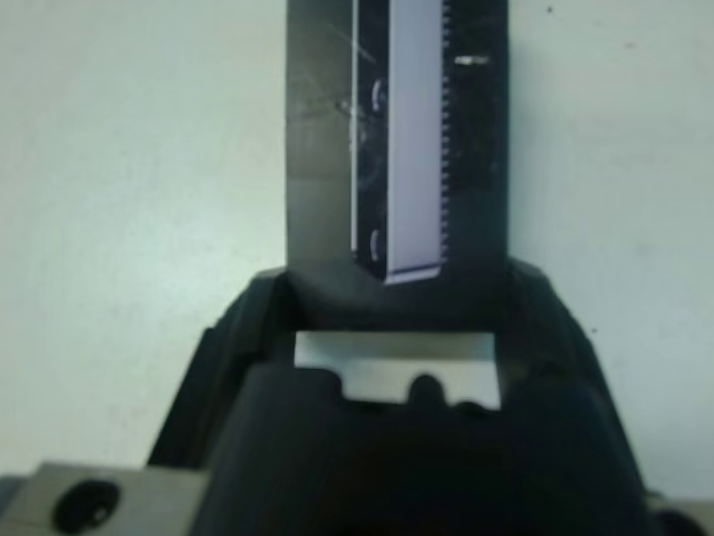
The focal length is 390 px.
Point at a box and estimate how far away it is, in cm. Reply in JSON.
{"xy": [396, 110], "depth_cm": 9.5}
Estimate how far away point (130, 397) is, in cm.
11.6
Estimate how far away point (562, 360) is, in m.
0.072
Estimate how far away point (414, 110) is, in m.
0.095
